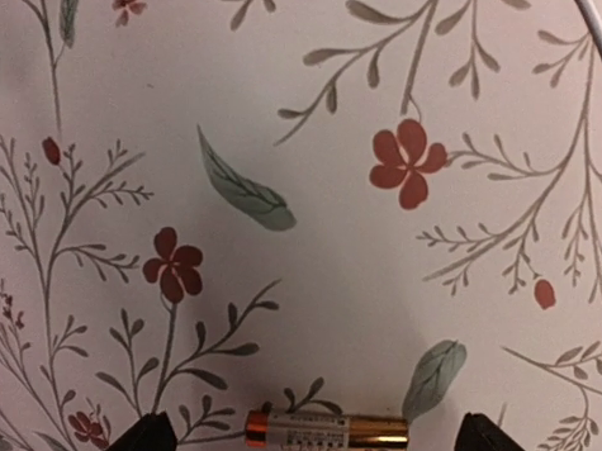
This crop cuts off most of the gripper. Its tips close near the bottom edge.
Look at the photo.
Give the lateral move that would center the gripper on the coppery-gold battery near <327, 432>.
right 0.3 cm

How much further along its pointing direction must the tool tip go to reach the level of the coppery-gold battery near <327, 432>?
0.9 cm

